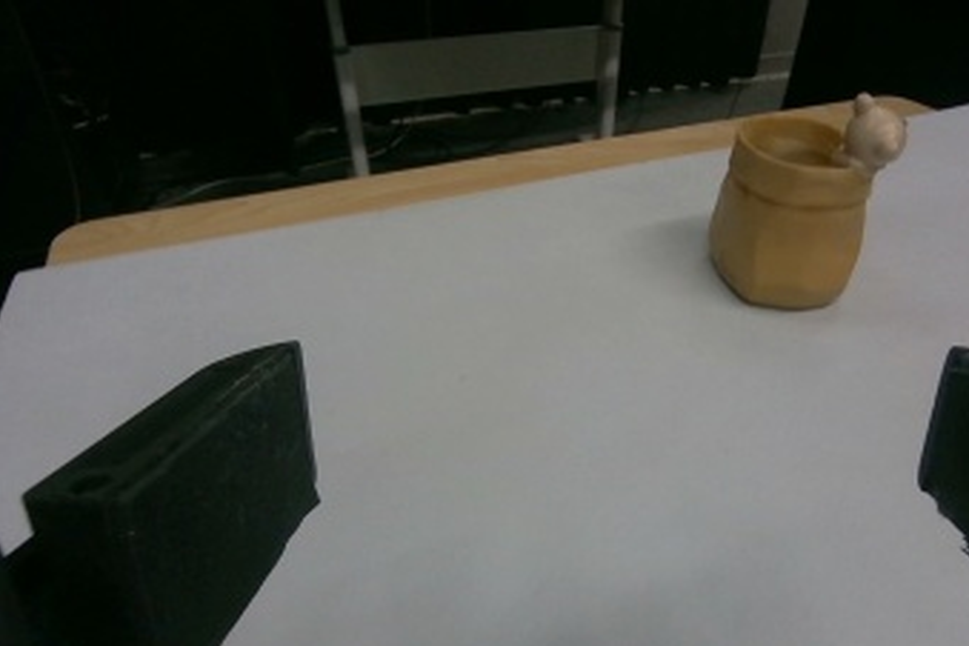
How far away from the viewer does the tan pen holder near (787, 230) sit? Measure in centimetres. Format: JSON
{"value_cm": 30.6}
The tan pen holder near (787, 230) — how wide is it in reality? Measure in centimetres. Format: JSON
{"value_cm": 7.4}
